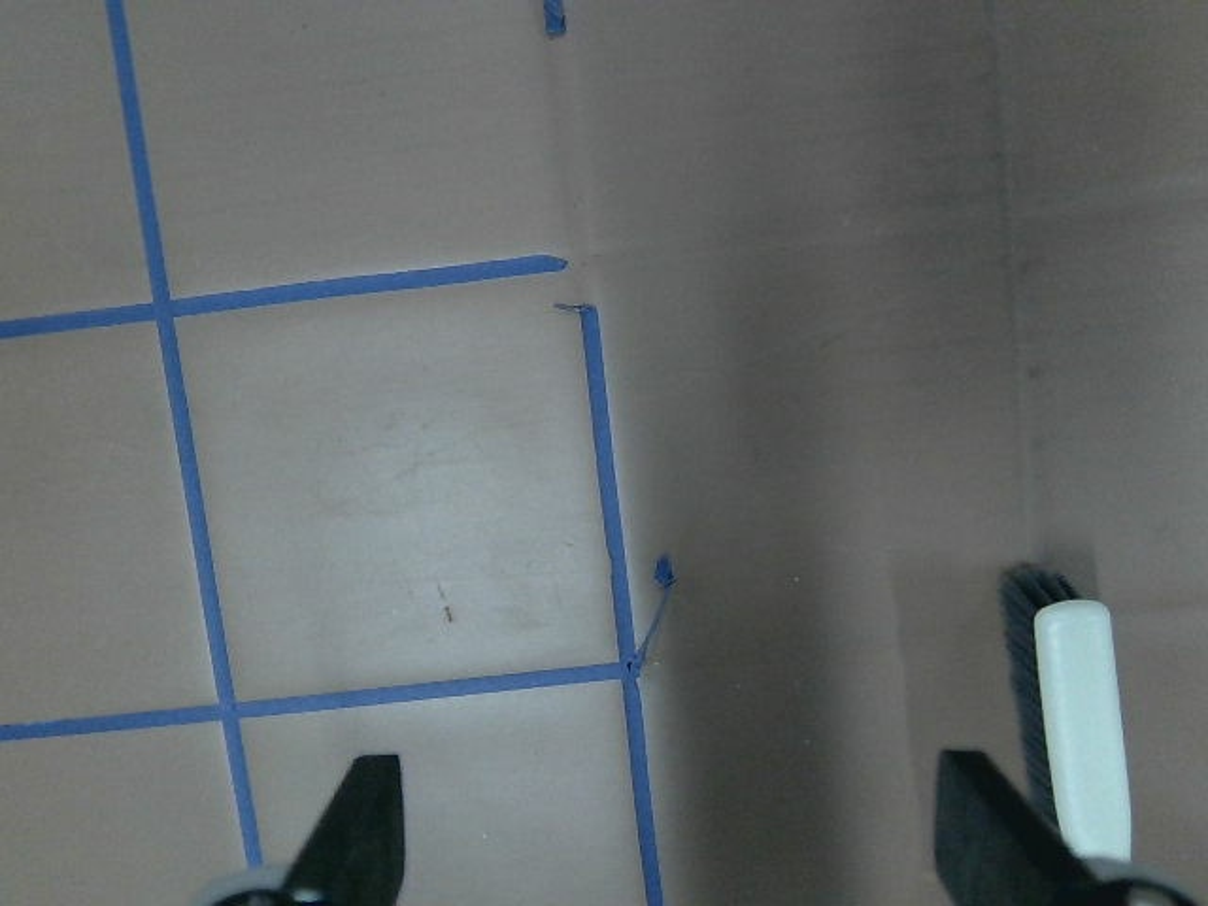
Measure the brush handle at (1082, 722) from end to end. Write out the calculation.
Real span ≈ 13.9 cm
Opposite edges: (1069, 600), (1098, 855)
Span in pixels = √((1098 - 1069)² + (855 - 600)²) = 257 px
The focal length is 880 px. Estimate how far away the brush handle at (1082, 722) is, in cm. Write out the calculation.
Depth = focal length × real span / span in pixels = 880 × 13.9 / 257 = 47.6 cm
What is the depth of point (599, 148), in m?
0.488
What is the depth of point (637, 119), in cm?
48.6
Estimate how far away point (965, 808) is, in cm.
13.5
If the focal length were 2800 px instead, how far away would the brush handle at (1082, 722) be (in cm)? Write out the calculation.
Depth = focal length × real span / span in pixels = 2800 × 13.9 / 257 = 151.4 cm
